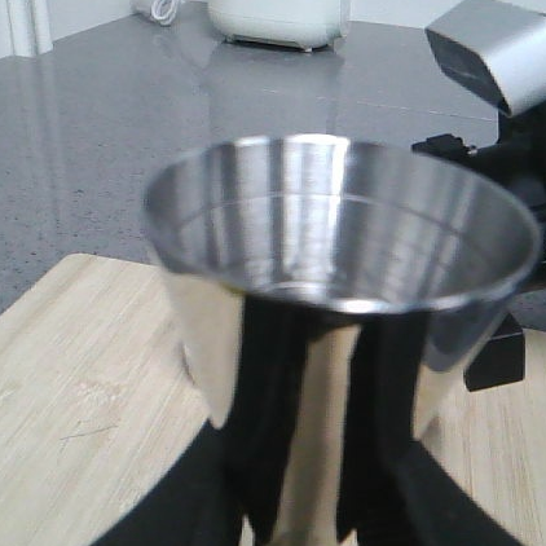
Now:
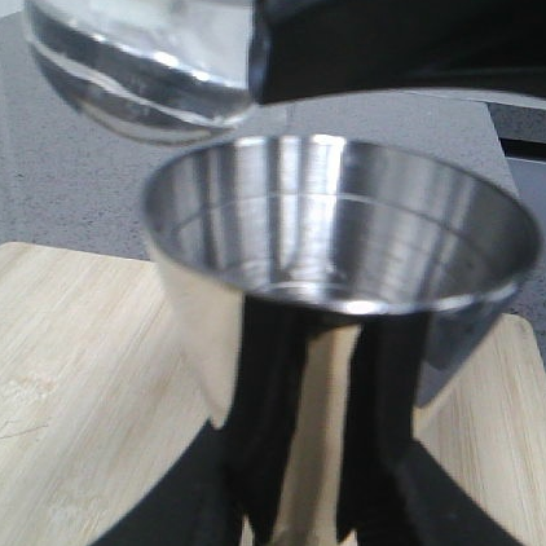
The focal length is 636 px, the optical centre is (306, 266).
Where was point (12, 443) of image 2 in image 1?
[85, 441]
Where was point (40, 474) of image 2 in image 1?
[113, 471]
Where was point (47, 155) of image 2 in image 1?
[104, 172]
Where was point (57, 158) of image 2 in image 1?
[114, 175]
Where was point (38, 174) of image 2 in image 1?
[96, 189]
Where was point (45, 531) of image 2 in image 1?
hidden
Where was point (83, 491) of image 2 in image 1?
hidden
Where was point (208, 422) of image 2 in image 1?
on the gripper
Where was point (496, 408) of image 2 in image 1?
out of view
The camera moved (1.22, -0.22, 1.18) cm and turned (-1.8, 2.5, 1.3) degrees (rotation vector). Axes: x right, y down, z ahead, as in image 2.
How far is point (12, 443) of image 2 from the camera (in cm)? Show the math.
In image 1: (85, 441)
Lens distortion: small
With the camera's turn undone = (85, 441) rotated by (1.8, -2.5, -1.3) degrees = (59, 428)
Shift in x = 59 − 12 = 47 px
Pixels from centre = 59 − 306 = -247 px
Depth = (focal length × move right − pixels from centre × move ahead) / shift = (636 × 1.22 − (-247) × 1.18) / 47 = (775.92 − (-291.46)) / 47 = 1067.38 / 47 = 22.7 cm
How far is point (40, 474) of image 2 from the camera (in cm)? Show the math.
In image 1: (113, 471)
Lens distortion: small
With the camera's turn undone = (113, 471) rotated by (1.8, -2.5, -1.3) degrees = (89, 457)
Shift in x = 89 − 40 = 49 px
Pixels from centre = 89 − 306 = -217 px
Depth = (focal length × move right − pixels from centre × move ahead) / shift = (636 × 1.22 − (-217) × 1.18) / 49 = (775.92 − (-256.06)) / 49 = 1031.98 / 49 = 21.1 cm
